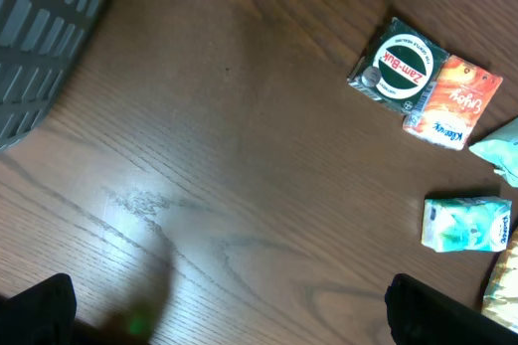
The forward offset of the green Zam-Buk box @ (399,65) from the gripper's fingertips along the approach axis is 0.233 m.
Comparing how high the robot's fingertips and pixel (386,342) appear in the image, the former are higher.
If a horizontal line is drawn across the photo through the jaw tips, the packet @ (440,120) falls above it.
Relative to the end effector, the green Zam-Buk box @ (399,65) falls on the right.
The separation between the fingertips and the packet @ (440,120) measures 0.294 m.
